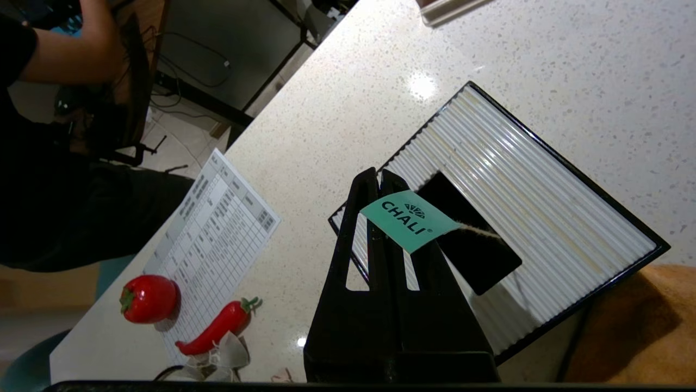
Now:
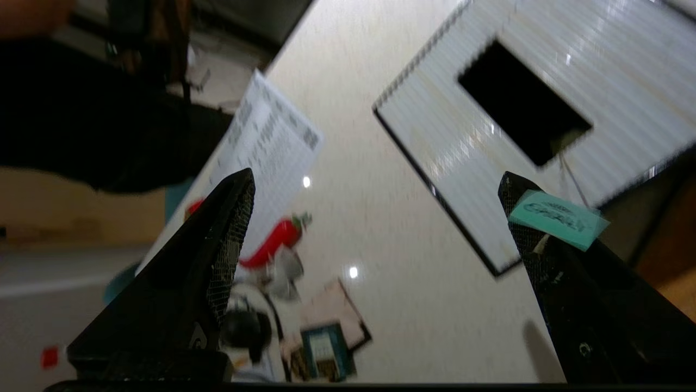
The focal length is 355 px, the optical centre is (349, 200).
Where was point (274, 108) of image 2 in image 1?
[231, 186]
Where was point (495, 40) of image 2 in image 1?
[439, 171]
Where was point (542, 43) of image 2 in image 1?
[477, 181]
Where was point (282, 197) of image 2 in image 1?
[232, 276]
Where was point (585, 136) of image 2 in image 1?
[515, 268]
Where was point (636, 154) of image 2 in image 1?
[557, 289]
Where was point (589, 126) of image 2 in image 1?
[518, 259]
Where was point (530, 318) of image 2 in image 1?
out of view
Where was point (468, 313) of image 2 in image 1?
out of view
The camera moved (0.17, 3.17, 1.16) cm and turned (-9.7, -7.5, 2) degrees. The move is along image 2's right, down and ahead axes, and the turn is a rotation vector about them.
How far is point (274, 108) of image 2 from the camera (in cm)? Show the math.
In image 1: (231, 186)
Lens distortion: small
With the camera's turn undone = (231, 186) rotated by (9.7, 7.5, -2) degrees = (278, 130)
Parallax in y = 130 - 108 = 22 px
Pixels from centre = 130 - 200 = -70 px
Depth = (focal length × move down - pixels from centre × move ahead) / parallax = (355 × 3.17 - (-70) × 1.16) / 22 = (1125.35 - (-81.2)) / 22 = 1206.55 / 22 = 54.8 cm
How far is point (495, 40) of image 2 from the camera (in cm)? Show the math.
In image 1: (439, 171)
Lens distortion: small
With the camera's turn undone = (439, 171) rotated by (9.7, 7.5, -2) degrees = (492, 102)
Parallax in y = 102 - 40 = 62 px
Pixels from centre = 102 - 200 = -98 px
Depth = (focal length × move down - pixels from centre × move ahead) / parallax = (355 × 3.17 - (-98) × 1.16) / 62 = (1125.35 - (-113.68)) / 62 = 1239.03 / 62 = 20.0 cm
